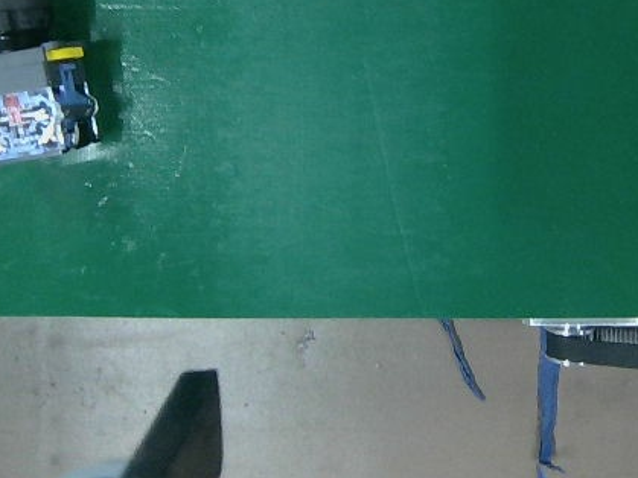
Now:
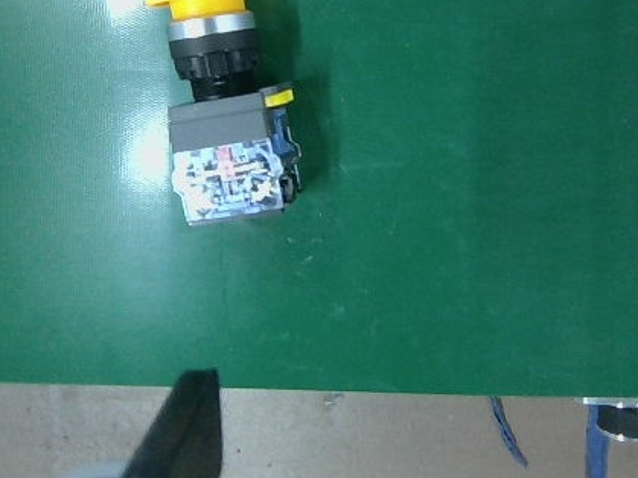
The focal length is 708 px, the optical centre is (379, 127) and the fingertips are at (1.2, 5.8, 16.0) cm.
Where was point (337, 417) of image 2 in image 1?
[309, 359]
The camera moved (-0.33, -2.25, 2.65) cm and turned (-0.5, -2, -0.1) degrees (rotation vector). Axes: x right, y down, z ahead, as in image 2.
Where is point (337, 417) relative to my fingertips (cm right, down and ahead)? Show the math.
Match in image 1: (309, 359)
Lens distortion: small
Without the rotation = (309, 359) rotated by (0.5, 2, 0.1) degrees = (334, 351)
Disparity in y = 351 - 417 = -66 px
Pixels from centre = 351 - 127 = 224 px
Depth = (focal length * move down - pixels from centre * move ahead) / disparity = (708 * (-2.25) - 224 * 2.65) / (-66) = (-1593 - 593.6) / (-66) = -2186.6 / (-66) = 33.1 cm
Right of the camera = (x - centre x) * depth / focal length = (337 - 379) * 33.1 / 708 = -2.0 cm
Down from the camera = (y - centre y) * depth / focal length = (417 - 127) * 33.1 / 708 = 13.6 cm
From the fingertips = (right, down, depth) - fingertips = (-2.0, 13.6, 33.1) - (1.2, 5.8, 16.0) = (-3.2, 7.8, 17.1) cm
Between the fingers? no
